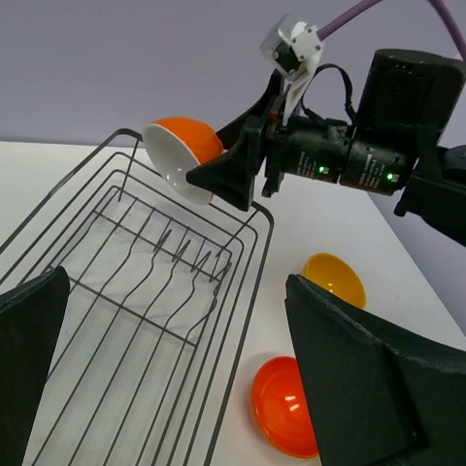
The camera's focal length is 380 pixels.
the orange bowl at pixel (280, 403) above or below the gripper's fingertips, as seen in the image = below
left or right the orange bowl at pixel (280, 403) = right
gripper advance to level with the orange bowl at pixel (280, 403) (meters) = 0.060
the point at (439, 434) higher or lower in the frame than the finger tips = lower
